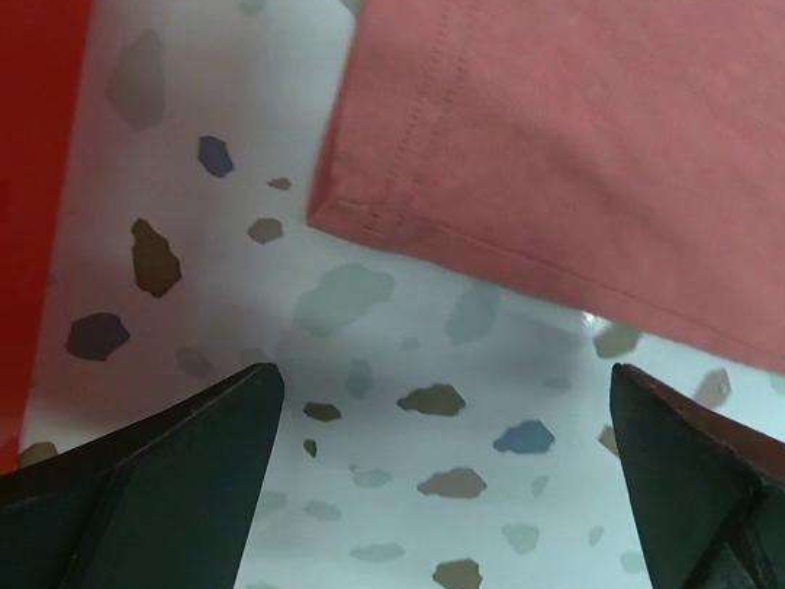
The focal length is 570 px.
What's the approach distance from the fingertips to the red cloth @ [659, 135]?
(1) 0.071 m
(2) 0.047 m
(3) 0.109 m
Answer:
2
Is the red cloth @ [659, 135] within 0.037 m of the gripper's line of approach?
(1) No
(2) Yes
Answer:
1
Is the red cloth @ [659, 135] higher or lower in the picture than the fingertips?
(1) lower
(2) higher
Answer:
2
